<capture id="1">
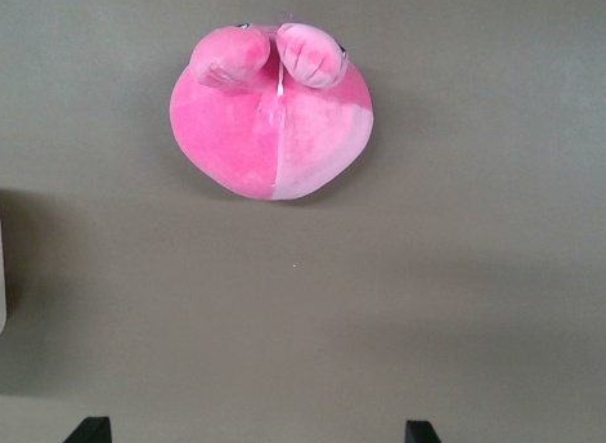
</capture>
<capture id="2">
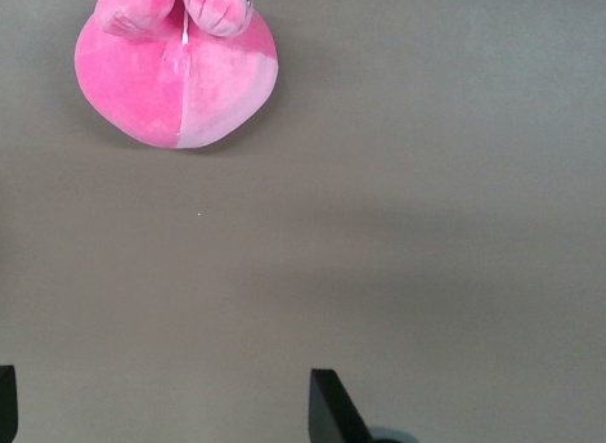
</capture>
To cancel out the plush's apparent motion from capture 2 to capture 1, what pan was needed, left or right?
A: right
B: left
A: right
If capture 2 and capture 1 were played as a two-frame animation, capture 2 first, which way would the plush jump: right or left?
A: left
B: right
B: right
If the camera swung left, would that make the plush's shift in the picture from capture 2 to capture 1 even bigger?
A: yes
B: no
A: yes
